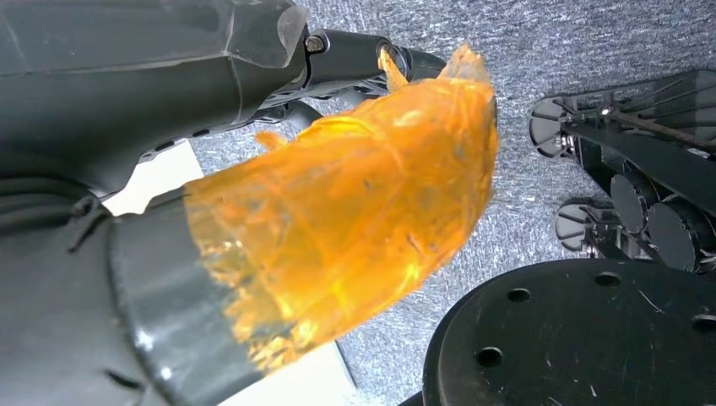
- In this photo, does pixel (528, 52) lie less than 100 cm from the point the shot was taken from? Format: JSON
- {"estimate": true}
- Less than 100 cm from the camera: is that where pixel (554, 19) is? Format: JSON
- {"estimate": true}
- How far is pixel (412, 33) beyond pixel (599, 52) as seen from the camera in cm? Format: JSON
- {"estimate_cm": 14.2}
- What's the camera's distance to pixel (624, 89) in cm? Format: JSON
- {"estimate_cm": 52.3}
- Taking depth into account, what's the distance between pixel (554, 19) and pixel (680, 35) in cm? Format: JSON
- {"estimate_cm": 15.8}
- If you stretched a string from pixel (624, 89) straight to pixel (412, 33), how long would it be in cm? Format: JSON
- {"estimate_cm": 36.0}
